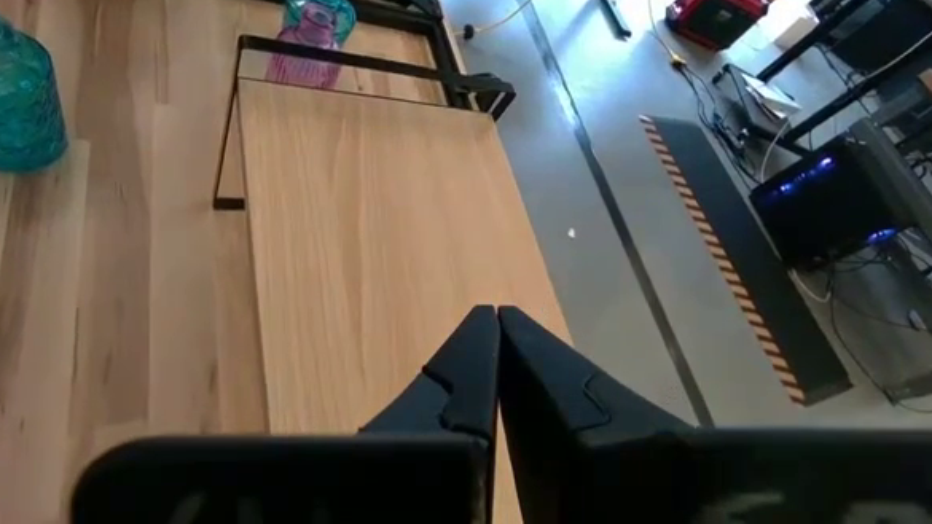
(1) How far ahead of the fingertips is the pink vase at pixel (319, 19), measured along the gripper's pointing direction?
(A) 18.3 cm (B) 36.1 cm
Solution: (B)
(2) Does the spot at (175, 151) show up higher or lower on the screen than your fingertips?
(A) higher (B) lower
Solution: (A)
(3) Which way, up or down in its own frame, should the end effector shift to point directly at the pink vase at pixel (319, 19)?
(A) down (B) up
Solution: (B)
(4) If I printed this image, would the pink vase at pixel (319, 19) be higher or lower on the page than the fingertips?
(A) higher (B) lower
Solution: (A)
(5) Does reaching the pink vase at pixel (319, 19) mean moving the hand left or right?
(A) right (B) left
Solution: (B)
